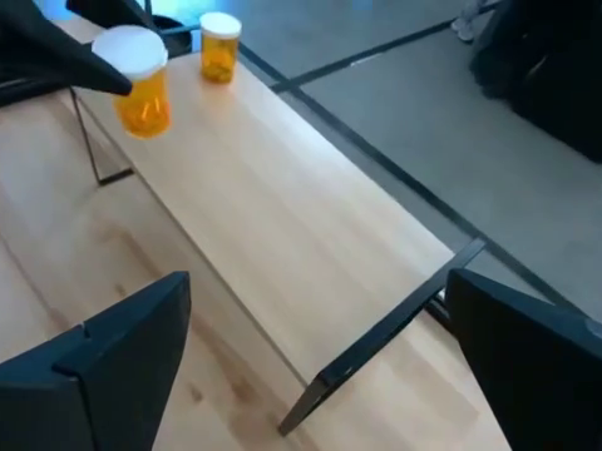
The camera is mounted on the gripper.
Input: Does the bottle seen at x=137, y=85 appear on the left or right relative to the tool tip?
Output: left
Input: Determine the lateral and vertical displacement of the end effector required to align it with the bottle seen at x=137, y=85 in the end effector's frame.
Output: left: 10.8 centimeters and up: 4.6 centimeters
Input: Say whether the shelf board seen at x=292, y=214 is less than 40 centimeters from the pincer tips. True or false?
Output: true
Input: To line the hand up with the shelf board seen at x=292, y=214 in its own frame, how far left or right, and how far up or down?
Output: left: 0.9 centimeters and down: 7.2 centimeters
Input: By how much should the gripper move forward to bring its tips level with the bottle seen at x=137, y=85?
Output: approx. 17.6 centimeters
